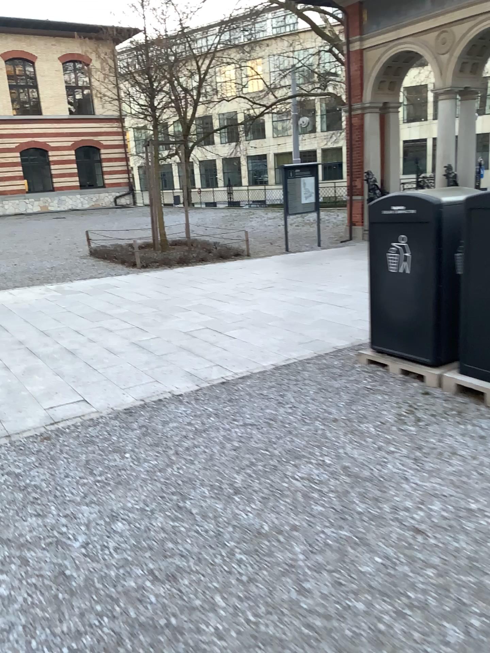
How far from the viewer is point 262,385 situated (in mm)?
4203

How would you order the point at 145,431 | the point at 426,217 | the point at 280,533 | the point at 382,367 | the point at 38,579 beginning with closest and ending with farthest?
the point at 38,579 < the point at 280,533 < the point at 145,431 < the point at 426,217 < the point at 382,367

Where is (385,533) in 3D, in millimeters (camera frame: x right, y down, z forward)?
(620, 938, 2369)

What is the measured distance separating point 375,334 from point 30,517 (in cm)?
296

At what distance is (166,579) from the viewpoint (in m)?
2.15

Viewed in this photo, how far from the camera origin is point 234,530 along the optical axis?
2.44m

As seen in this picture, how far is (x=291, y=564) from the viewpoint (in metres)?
2.21

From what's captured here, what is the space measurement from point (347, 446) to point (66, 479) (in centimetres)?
158

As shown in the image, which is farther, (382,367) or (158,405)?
(382,367)

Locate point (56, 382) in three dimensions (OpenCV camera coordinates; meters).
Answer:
(-1.53, 0.52, 4.41)

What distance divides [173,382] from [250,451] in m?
1.34

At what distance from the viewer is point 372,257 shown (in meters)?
4.31

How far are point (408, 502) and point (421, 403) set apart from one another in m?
1.22

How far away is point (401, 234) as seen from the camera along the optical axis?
3.99m

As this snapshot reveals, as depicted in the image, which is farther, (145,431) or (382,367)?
(382,367)

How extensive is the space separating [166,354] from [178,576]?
2.94 meters

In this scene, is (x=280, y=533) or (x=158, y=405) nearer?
(x=280, y=533)

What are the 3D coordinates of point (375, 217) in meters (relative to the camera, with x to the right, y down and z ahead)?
(1.01, -0.79, 4.15)

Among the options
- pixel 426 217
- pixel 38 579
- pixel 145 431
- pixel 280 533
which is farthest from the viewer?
pixel 426 217

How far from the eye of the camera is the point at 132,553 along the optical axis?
2.31 metres

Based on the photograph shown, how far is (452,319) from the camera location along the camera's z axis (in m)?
4.00

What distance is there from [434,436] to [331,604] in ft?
4.98

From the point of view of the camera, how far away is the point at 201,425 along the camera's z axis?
3527mm
